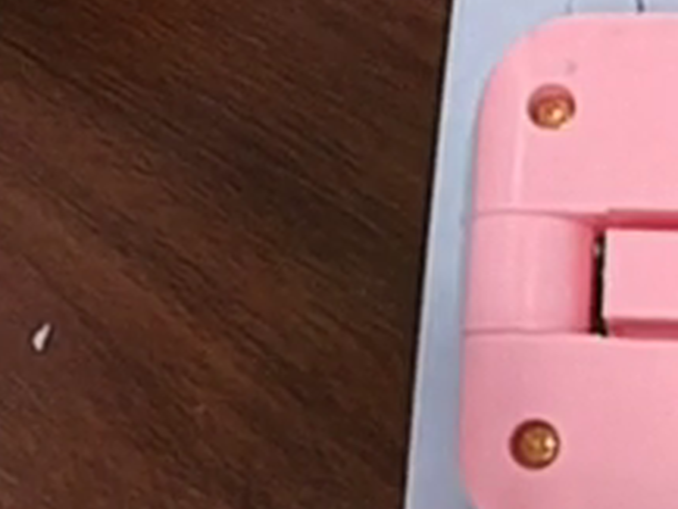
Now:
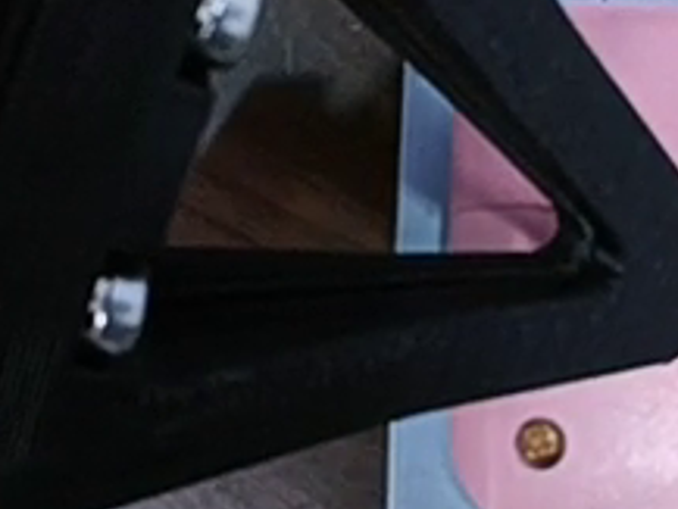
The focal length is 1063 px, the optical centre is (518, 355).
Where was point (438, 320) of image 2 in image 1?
moved
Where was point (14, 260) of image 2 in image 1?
moved
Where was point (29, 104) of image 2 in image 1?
moved
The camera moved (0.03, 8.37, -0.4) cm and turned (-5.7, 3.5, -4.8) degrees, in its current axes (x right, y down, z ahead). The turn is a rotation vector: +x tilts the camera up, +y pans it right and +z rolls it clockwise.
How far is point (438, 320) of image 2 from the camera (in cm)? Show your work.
In image 1: it moved, so can't triangulate
Depth by eye ≈ 9.1 cm
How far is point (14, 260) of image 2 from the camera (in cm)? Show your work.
In image 1: it moved, so can't triangulate
Depth by eye ≈ 6.0 cm
